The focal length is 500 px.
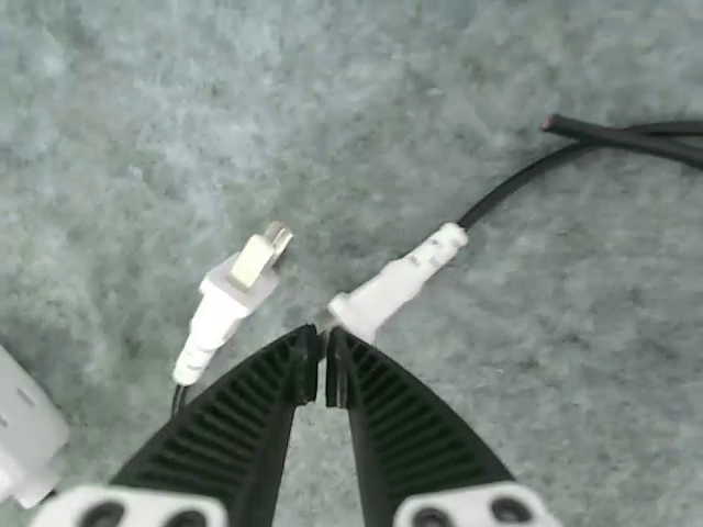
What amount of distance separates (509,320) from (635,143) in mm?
55

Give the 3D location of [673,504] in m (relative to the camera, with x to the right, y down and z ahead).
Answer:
(0.101, 0.076, 0.153)

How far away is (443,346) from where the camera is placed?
0.473ft

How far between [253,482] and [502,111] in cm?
10.2

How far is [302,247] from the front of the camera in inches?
5.46

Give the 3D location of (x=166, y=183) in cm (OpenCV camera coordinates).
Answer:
(-4.9, -2.0, 13.6)

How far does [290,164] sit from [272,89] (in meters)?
0.02

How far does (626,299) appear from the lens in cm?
13.8

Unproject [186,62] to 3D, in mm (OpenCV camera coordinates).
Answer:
(-41, -50, 129)

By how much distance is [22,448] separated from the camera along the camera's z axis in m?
0.15

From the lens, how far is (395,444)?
3.58 inches

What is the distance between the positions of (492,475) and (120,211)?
0.375 feet

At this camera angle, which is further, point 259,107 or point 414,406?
point 259,107

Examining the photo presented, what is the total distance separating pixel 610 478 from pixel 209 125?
156 millimetres

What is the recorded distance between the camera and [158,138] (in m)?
0.13

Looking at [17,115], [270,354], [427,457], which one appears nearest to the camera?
[427,457]

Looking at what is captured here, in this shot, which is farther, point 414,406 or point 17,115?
point 17,115

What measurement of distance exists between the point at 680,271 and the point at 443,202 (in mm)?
67

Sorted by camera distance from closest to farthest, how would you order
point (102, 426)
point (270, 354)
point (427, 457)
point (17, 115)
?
1. point (427, 457)
2. point (270, 354)
3. point (17, 115)
4. point (102, 426)

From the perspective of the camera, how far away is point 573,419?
0.485 ft

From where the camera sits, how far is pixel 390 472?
86mm

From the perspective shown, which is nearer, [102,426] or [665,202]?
[665,202]

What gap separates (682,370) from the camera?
0.14 m
